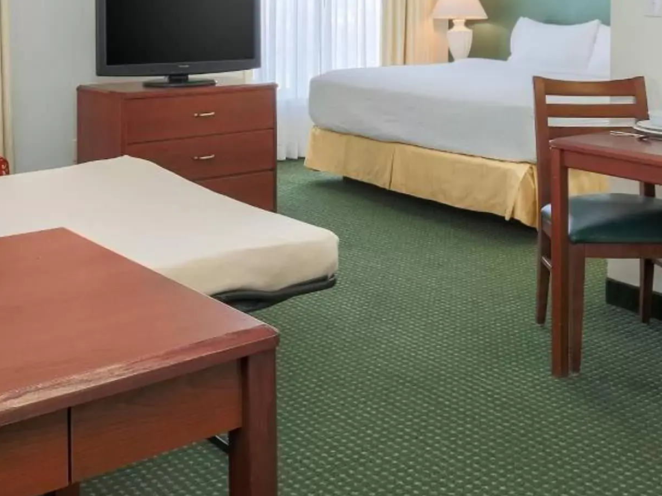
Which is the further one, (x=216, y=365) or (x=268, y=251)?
(x=268, y=251)

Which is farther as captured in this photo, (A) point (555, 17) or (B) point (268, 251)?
(A) point (555, 17)

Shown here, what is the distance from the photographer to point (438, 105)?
18.2 ft

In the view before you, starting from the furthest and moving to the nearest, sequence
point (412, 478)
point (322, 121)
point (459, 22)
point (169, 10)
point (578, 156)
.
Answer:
point (459, 22) > point (322, 121) > point (169, 10) > point (578, 156) > point (412, 478)

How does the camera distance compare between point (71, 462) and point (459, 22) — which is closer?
point (71, 462)

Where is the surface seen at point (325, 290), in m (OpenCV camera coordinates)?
(-0.02, 0.14, 3.48)

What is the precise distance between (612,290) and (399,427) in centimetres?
155

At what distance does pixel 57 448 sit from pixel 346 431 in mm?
1800

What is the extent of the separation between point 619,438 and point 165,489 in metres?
1.29

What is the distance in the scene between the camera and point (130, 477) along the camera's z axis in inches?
105

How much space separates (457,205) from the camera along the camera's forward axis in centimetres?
554

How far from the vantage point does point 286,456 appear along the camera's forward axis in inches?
109

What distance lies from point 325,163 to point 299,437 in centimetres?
385

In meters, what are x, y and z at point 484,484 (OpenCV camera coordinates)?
(0.39, 0.60, 2.64)

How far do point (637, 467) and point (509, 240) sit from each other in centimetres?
252

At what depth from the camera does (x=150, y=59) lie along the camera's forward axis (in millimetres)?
5352

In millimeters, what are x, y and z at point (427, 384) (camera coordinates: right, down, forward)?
(308, 438, 3300)

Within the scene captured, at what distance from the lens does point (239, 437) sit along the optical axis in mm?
1368

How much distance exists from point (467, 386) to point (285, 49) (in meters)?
4.55

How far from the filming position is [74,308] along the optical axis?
144 cm

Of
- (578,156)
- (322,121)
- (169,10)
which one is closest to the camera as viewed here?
(578,156)

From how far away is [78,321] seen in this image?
138 centimetres

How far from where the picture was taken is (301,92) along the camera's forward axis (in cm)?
752
